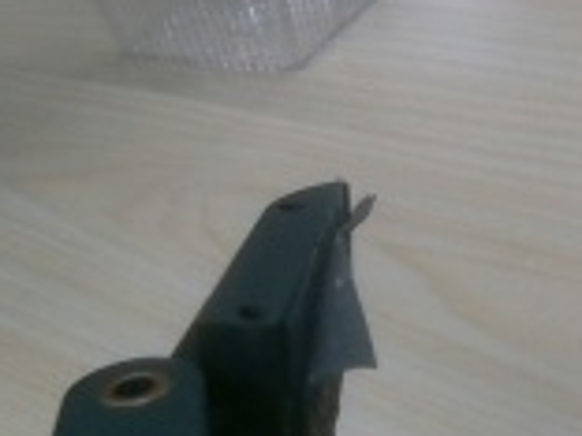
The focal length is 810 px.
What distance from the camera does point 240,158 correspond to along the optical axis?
0.970ft

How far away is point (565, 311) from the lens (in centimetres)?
20.3

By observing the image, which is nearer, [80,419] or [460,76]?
[80,419]

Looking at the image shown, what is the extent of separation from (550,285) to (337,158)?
0.315 ft

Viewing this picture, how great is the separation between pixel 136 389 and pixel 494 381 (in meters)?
0.14

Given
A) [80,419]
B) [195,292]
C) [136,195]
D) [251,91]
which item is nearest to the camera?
[80,419]

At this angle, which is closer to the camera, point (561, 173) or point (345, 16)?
point (561, 173)

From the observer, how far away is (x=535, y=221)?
232 millimetres

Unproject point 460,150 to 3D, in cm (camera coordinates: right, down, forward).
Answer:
(5.7, -2.3, 26.7)

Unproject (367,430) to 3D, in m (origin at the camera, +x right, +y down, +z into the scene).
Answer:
(0.019, 0.050, 0.194)

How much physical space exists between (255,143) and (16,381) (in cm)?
11.4

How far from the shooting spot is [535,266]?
21.9 cm

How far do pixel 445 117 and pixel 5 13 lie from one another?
27.3 centimetres

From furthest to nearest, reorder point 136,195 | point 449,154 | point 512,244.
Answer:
point 136,195 > point 449,154 > point 512,244

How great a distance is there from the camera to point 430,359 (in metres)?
0.20

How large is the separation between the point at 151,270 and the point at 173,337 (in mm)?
32

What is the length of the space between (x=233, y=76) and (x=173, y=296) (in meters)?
0.13

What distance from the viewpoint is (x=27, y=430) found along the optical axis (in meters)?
0.22

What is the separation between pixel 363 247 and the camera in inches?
9.56

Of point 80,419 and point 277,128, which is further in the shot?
point 277,128

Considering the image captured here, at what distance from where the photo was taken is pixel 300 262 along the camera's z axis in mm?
85

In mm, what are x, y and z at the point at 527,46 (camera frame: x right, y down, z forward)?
(94, -68, 308)

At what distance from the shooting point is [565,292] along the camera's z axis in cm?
20.8
